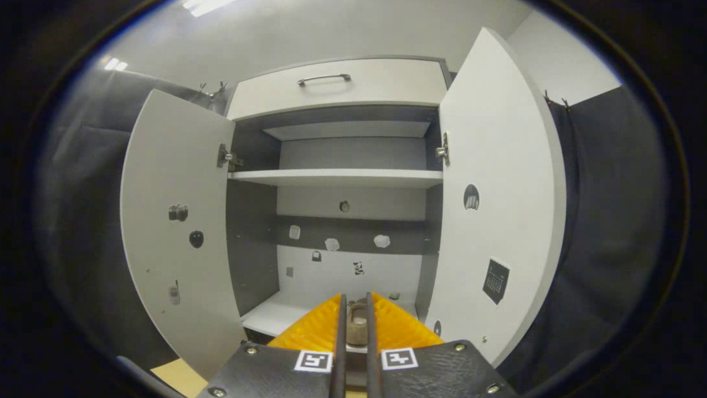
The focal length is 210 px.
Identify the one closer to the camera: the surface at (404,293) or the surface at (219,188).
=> surface at (219,188)
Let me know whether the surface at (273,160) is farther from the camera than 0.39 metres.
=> yes
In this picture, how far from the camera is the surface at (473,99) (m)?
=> 0.183
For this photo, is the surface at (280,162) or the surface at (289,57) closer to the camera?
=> surface at (280,162)
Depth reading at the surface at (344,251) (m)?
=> 0.649
